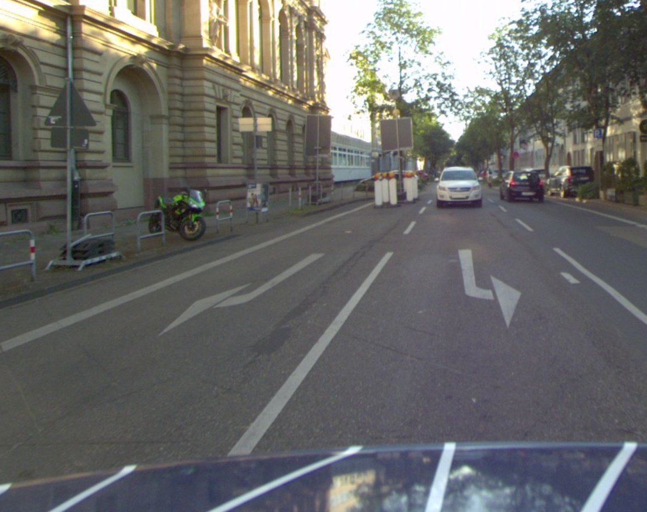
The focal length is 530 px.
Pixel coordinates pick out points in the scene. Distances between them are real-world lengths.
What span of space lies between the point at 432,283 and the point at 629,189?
567 inches

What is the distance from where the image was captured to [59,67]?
15.0 m

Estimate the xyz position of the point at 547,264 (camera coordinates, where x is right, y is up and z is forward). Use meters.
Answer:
(3.75, -0.19, 8.45)

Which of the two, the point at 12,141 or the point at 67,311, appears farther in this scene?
the point at 12,141

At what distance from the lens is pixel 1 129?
47.8 feet

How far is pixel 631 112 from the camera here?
88.1 feet

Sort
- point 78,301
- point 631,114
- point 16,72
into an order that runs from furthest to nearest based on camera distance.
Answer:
point 631,114, point 16,72, point 78,301

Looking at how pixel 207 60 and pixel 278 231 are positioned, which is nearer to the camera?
pixel 278 231

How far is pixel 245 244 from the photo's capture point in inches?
545

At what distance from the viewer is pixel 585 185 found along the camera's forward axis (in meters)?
23.6

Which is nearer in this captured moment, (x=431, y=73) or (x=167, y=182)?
(x=167, y=182)

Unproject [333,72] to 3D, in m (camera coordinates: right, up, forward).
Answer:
(1.01, 15.27, 43.94)

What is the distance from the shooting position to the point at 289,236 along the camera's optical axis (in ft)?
49.4

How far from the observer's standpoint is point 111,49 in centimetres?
1633

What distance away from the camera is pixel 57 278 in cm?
990

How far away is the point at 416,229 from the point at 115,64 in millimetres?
9914

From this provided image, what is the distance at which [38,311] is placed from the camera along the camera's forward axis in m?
8.14

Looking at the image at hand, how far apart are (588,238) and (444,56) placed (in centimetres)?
2672

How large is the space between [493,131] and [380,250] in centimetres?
4254

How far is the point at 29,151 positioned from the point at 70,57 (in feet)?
8.83

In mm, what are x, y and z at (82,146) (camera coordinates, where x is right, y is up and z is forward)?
(-3665, 1798, 9470)

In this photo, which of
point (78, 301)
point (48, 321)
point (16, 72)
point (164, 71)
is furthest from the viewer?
point (164, 71)

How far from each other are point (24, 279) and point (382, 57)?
3432cm
